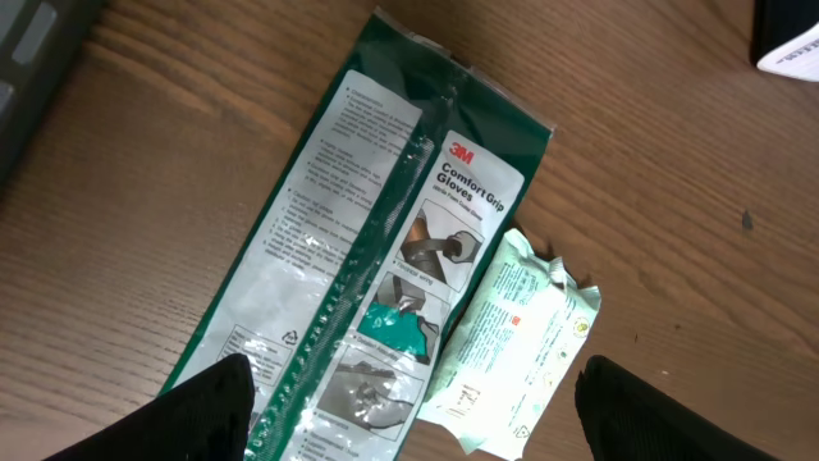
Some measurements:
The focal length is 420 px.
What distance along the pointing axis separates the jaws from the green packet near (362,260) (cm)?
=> 13.6 centimetres
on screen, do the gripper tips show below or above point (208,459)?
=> above
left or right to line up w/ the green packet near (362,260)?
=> left
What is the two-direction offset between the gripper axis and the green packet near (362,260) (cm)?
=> 2.8 centimetres to the left, 4.8 centimetres down
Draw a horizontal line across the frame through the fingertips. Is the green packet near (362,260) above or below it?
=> above
